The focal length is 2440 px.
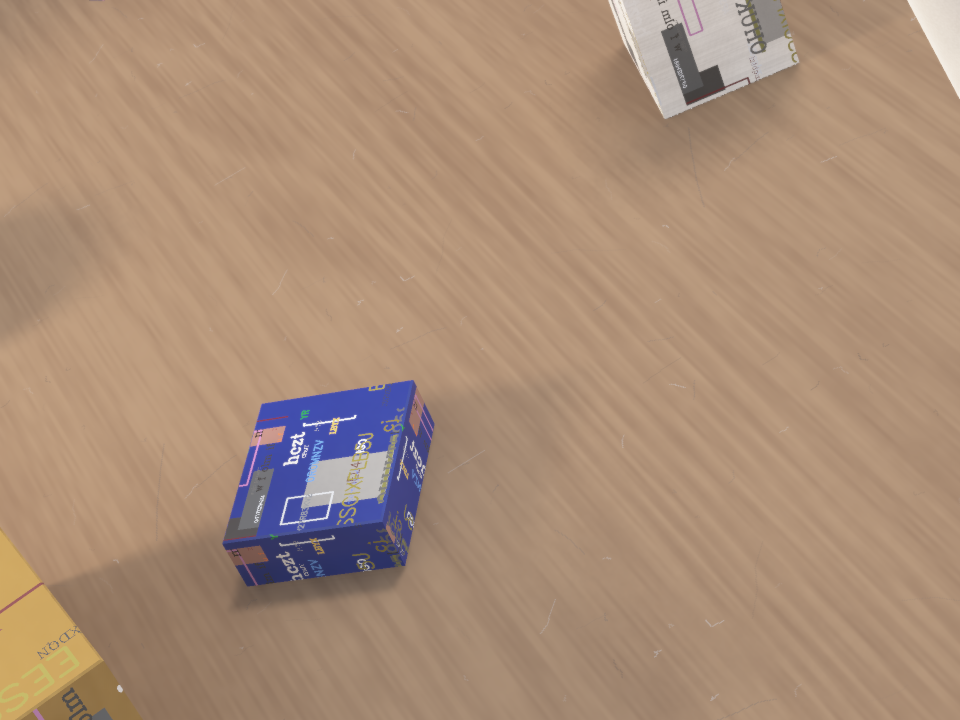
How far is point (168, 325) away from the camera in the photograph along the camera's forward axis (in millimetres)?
1137

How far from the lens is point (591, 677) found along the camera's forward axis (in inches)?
35.04

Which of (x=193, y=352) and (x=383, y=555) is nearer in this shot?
(x=383, y=555)

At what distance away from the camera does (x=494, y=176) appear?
3.730ft

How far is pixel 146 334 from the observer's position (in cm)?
113.7

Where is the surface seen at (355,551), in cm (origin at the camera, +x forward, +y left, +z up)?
(96.2, 4.9, -7.5)

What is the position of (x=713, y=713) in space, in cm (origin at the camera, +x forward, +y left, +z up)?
(85.9, -8.2, -12.4)

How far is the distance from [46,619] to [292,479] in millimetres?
143

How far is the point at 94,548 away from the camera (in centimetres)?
103.7

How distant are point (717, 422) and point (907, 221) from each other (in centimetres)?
12.8

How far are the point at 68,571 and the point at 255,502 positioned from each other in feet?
0.338

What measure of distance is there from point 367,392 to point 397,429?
0.031m

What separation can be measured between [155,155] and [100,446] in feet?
0.707

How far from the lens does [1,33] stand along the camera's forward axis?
4.588 ft

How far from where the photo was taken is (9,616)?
880mm

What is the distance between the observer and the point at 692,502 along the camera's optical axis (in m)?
0.938

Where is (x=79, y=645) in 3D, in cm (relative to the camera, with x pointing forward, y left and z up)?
(85.7, 14.0, -10.0)

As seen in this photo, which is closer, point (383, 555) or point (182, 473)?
point (383, 555)

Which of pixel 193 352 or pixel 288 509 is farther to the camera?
pixel 193 352

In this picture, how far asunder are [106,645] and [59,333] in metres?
0.219

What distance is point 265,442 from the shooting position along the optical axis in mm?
1006
